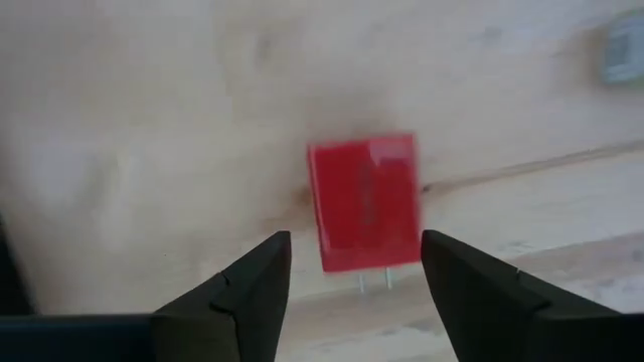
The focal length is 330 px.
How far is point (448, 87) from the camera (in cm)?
16.3
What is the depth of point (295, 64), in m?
0.163
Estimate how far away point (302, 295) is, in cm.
18.5
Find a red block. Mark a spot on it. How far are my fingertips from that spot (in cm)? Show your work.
Where the fingertips would meet: at (354, 241), depth ≈ 11.0 cm
Red block: at (360, 170), depth ≈ 13.6 cm
Forward = object depth - fingertip depth = 13.6 - 11.0 = 2.6 cm
Right of the fingertips ≈ 0.5 cm
Down from the fingertips ≈ -2.5 cm
Total distance = √(forward² + right² + down²) = √(2.6² + 0.5² + (-2.5)²) = 3.6 cm
